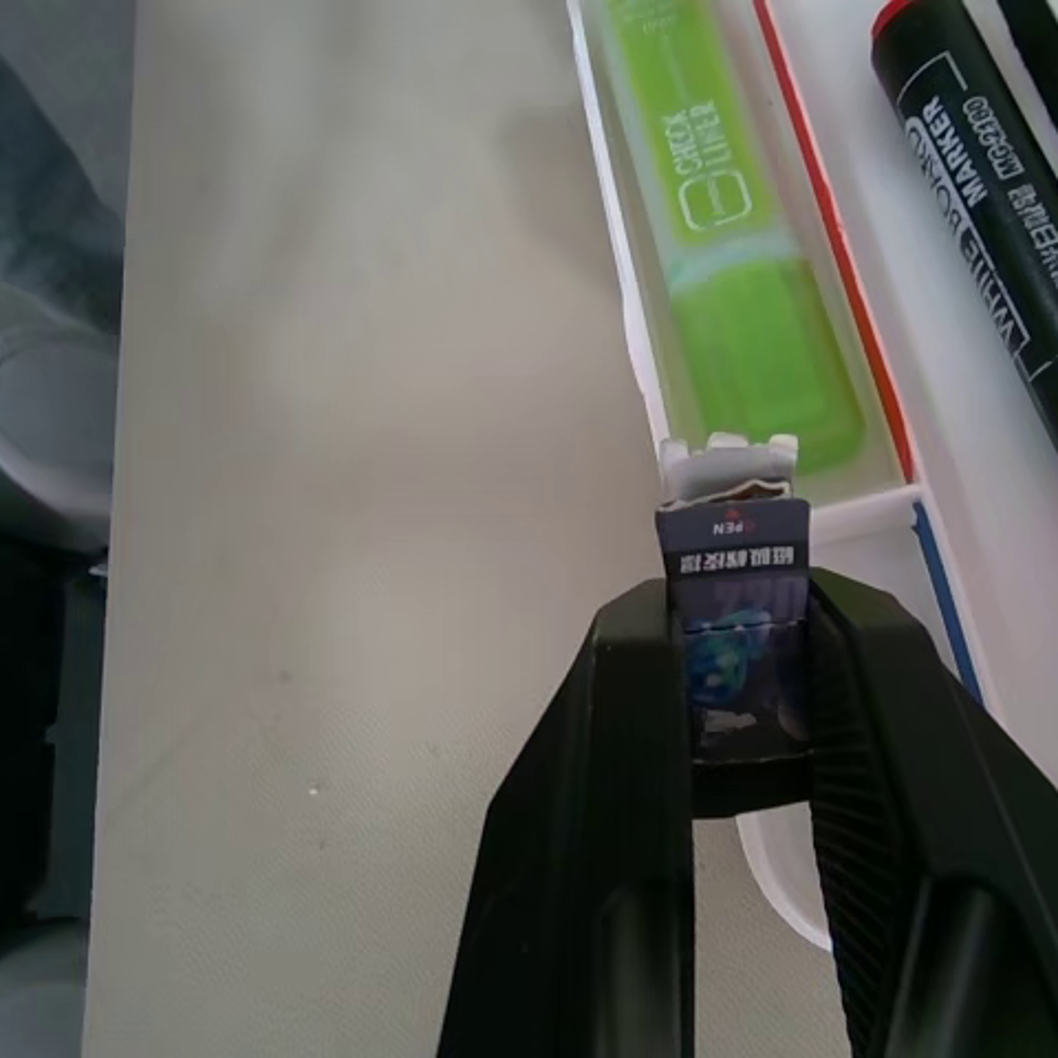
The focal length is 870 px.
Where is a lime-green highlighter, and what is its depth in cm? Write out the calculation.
Location: (752, 325)
Endpoints: (658, 252), (784, 210)
Apparent size = sqrt((784 - 658)^2 + (252 - 210)^2) = 133 px
Actual size: about 2.3 cm
Depth = focal length * actual size / apparent size = 870 * 2.3 / 133 = 15.0 cm
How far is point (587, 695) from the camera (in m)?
0.070
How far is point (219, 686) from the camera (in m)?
0.160
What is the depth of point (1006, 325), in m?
0.143
